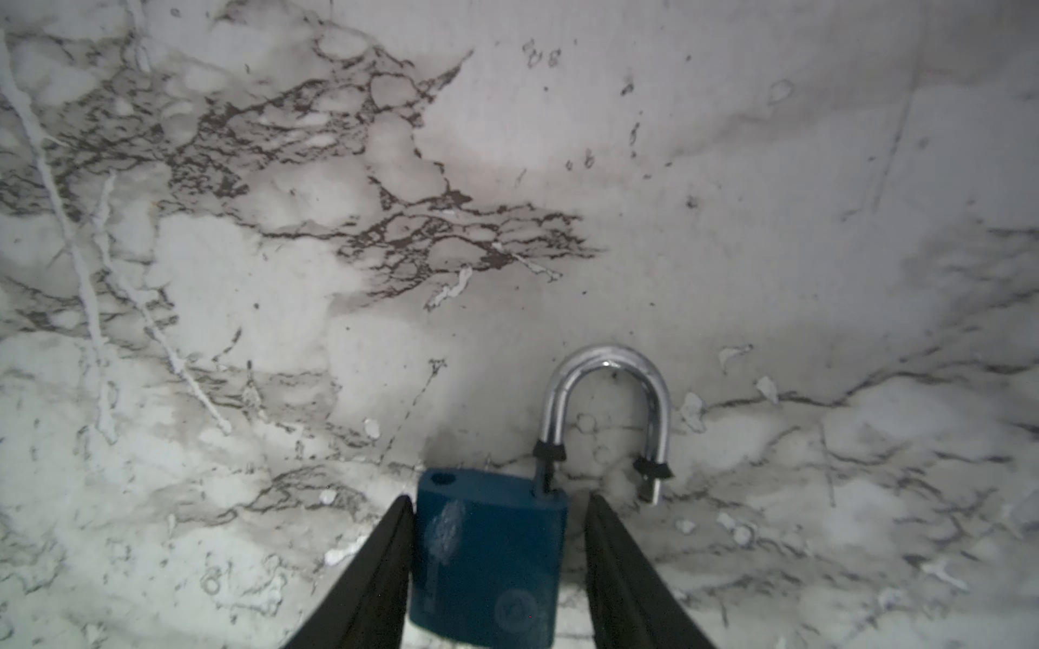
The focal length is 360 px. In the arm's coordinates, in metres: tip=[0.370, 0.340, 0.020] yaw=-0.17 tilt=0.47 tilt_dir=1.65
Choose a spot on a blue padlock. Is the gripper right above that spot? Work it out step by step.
Blue padlock: at (488, 561)
Spot straight below the gripper: (500, 518)
Gap right in the picture ≈ -0.002 m
Gap up in the picture ≈ -0.005 m
Picture right, in the arm's axes = (cos(yaw), sin(yaw)) = (cos(-0.17), sin(-0.17)) = (0.986, -0.169)
Picture up, in the arm's axes = (-sin(yaw), cos(yaw)) = (0.169, 0.986)
Move = gap right · picture right + gap up · picture up = -0.002 · (0.986, -0.169) + (-0.005) · (0.169, 0.986) = (-0.003, -0.005) m
Target = tip + move = (0.370, 0.340) + (-0.003, -0.005) = (0.367, 0.335) m
Length of the move = √((-0.003)² + (-0.005)²) = 0.006 m
Lined up (within 0.02 m)? 0.006 < 0.02, so yes
